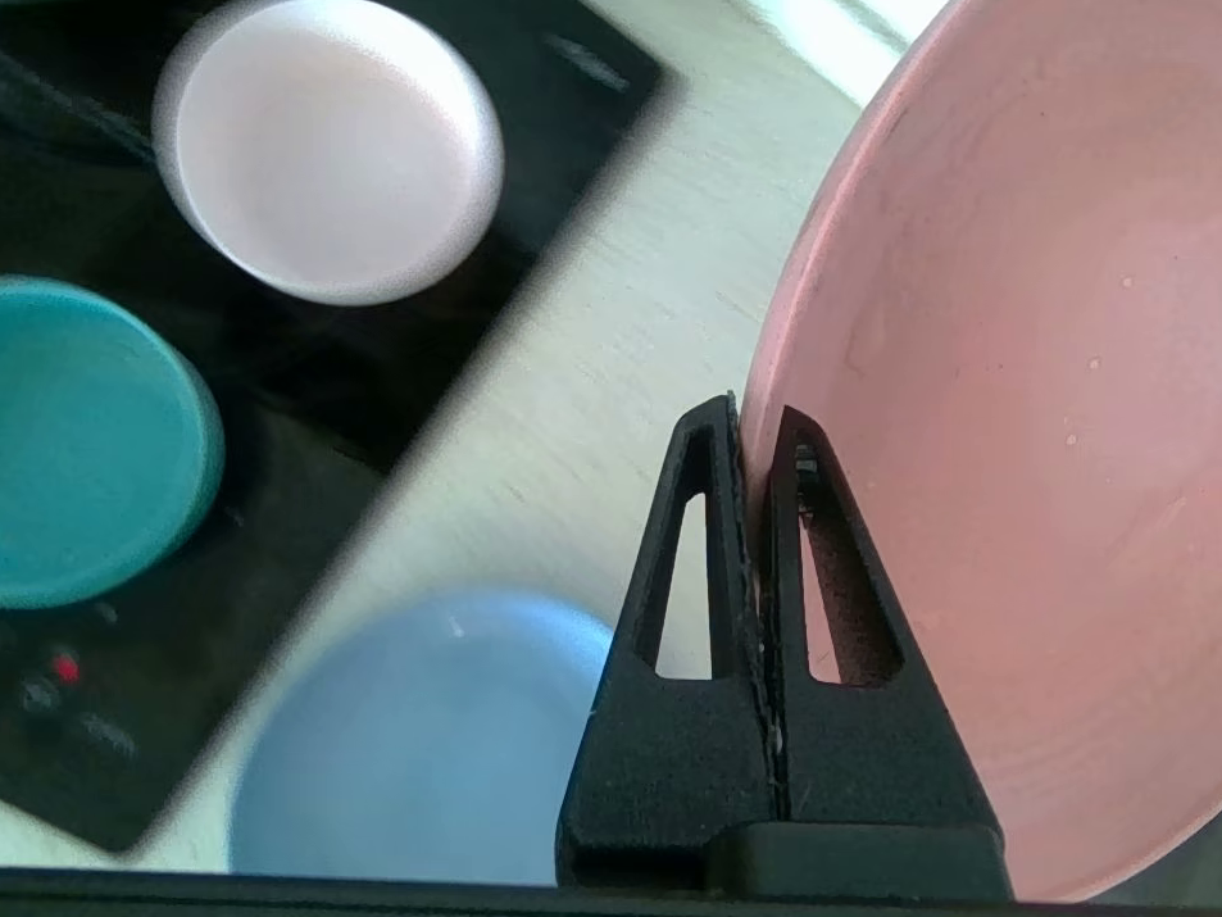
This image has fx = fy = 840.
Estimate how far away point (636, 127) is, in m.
0.428
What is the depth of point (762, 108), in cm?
44.6
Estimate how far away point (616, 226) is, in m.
0.422
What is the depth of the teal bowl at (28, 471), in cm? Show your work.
Real size ≈ 13.6 cm
Edge pixels: (28, 277), (28, 608)
Size in the image = 608 − 277 = 331 px
Depth = focal length × real size / size in the image = 840 × 13.6 / 331 = 34.5 cm
